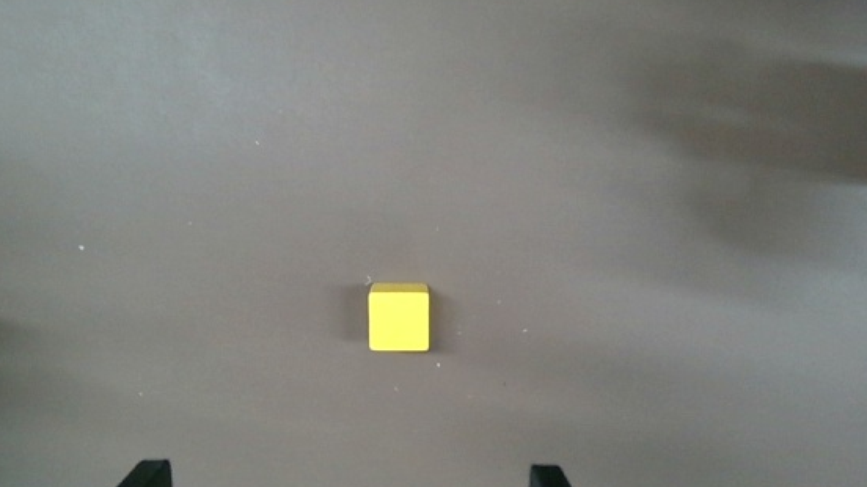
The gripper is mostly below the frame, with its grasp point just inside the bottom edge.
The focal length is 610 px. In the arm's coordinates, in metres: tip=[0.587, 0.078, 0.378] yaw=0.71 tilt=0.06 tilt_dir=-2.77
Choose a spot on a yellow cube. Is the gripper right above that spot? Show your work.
Yellow cube: pixel (398, 303)
Spot straight below the gripper: (402, 290)
Error right in the image ≈ -0.003 m
Error up in the image ≈ -0.010 m
Image right, in the arm's axes = (cos(yaw), sin(yaw)) = (cos(0.71), sin(0.71)) = (0.758, 0.652)
Image up, in the arm's axes = (-sin(yaw), cos(yaw)) = (-0.652, 0.758)
Move = error right × image right + error up × image up = -0.003 × (0.758, 0.652) + (-0.010) × (-0.652, 0.758) = (0.004, -0.010) m
Target = tip + move = (0.587, 0.078) + (0.004, -0.010) = (0.591, 0.068) m
Distance to move = √(0.004² + (-0.010)²) = 0.011 m
Lined up (within 0.02 m)? 0.011 < 0.02, so yes
